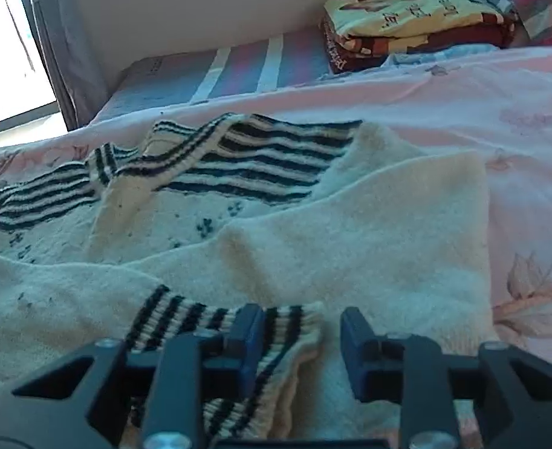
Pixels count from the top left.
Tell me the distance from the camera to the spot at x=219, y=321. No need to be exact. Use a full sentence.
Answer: Judging by eye, the spot at x=219, y=321 is 191 mm from the camera.
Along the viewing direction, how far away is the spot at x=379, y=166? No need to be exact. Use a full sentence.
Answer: The distance from the camera to the spot at x=379, y=166 comes out to 258 mm.
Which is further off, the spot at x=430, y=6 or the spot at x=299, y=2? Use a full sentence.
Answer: Comparing the spot at x=430, y=6 with the spot at x=299, y=2, the object at greater depth is the spot at x=299, y=2.
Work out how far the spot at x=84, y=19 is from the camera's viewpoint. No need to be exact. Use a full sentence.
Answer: From the viewpoint of this photo, the spot at x=84, y=19 is 1716 mm away.
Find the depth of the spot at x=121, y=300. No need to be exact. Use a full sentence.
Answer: The range from the camera to the spot at x=121, y=300 is 214 mm.
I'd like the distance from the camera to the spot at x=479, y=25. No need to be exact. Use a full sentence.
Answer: The image puts the spot at x=479, y=25 at a depth of 1055 mm.
